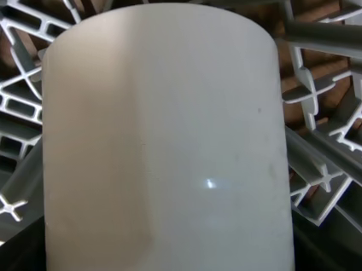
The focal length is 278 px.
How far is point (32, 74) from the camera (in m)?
0.154
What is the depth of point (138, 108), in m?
0.061
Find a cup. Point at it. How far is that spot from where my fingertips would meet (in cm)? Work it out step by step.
Where the fingertips would meet: at (161, 215), depth ~ 9.5 cm
Cup: at (162, 135), depth ~ 6.0 cm
Ahead = object depth - fingertip depth = 6.0 - 9.5 = -3.5 cm
Right of the fingertips ~ 0.1 cm
Down from the fingertips ~ -3.0 cm
Total distance = sqrt(ahead**2 + right**2 + down**2) = sqrt((-3.5)**2 + 0.1**2 + (-3.0)**2) = 4.6 cm
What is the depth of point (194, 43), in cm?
6.4
